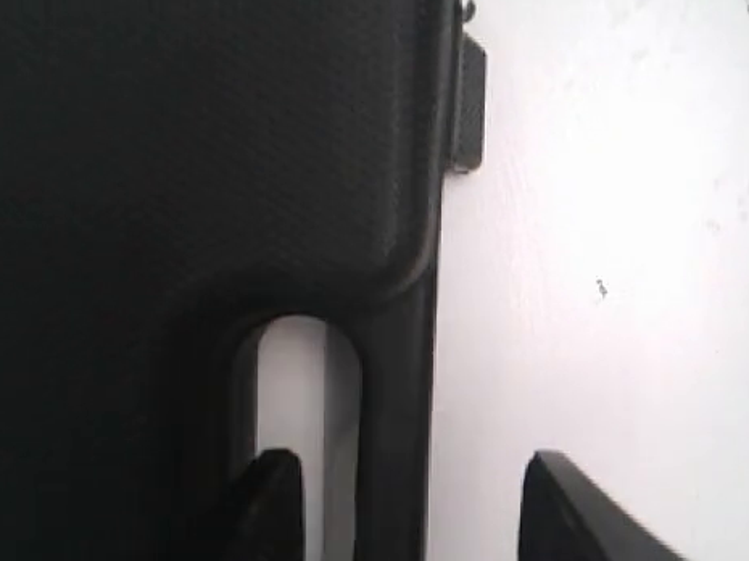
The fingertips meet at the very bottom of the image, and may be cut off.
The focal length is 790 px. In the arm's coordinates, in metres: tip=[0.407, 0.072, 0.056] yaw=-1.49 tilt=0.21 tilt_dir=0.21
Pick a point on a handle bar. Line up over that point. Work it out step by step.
Handle bar: pixel (397, 376)
Going straight down, the gripper lands at: (411, 476)
Error right in the picture ≈ -0.003 m
Error up in the picture ≈ 0.019 m
Picture right, in the arm's axes = (cos(yaw), sin(yaw)) = (cos(-1.49), sin(-1.49)) = (0.081, -0.997)
Picture up, in the arm's axes = (-sin(yaw), cos(yaw)) = (0.997, 0.081)
Move = error right × picture right + error up × picture up = -0.003 × (0.081, -0.997) + 0.019 × (0.997, 0.081) = (0.019, 0.005) m
New position = tip + move = (0.407, 0.072) + (0.019, 0.005) = (0.426, 0.077) m
Length of the move = √(0.019² + 0.005²) = 0.01965 m
Lined up before the move (within 0.02 m)? 0.01965 < 0.02, so yes
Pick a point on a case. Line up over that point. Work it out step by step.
Case: pixel (129, 166)
Going straight down, the gripper lands at: (411, 476)
Error right in the picture ≈ -0.048 m
Error up in the picture ≈ 0.057 m
Picture right, in the arm's axes = (cos(yaw), sin(yaw)) = (cos(-1.49), sin(-1.49)) = (0.081, -0.997)
Picture up, in the arm's axes = (-sin(yaw), cos(yaw)) = (0.997, 0.081)
Move = error right × picture right + error up × picture up = -0.048 × (0.081, -0.997) + 0.057 × (0.997, 0.081) = (0.053, 0.052) m
New position = tip + move = (0.407, 0.072) + (0.053, 0.052) = (0.460, 0.124) m
Length of the move = √(0.053² + 0.052²) = 0.074 m
Lined up before the move (within 0.02 m)? 0.074 ≥ 0.02, so no
